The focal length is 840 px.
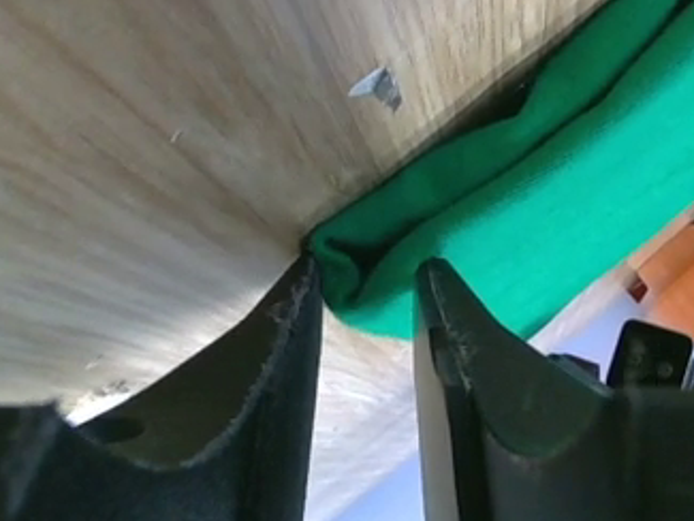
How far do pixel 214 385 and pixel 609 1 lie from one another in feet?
0.29

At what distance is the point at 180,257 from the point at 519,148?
0.06 metres

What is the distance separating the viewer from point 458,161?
139mm

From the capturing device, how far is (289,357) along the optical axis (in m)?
0.10

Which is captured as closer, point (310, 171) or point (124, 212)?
point (124, 212)

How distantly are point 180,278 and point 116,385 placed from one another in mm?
30

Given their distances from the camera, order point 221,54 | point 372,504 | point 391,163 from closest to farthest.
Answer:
point 221,54, point 391,163, point 372,504

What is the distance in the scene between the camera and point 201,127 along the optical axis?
0.09 m

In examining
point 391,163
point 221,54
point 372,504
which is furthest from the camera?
point 372,504

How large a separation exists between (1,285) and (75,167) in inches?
0.74

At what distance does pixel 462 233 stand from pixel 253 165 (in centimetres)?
5.3

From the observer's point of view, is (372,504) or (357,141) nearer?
(357,141)

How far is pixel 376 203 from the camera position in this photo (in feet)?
0.45

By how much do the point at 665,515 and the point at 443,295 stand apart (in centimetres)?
9.3

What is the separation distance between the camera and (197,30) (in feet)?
0.25

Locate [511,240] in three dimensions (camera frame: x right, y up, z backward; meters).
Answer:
(0.033, 0.004, -0.167)

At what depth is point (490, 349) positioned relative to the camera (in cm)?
10.3

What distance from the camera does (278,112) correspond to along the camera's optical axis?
97 millimetres

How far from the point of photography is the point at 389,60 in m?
0.10

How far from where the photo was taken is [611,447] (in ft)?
0.12

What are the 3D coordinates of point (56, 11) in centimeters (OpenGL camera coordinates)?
(-2.2, 1.9, -6.4)

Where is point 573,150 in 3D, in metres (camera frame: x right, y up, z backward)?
(0.039, 0.019, -0.141)

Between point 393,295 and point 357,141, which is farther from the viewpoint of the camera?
point 393,295
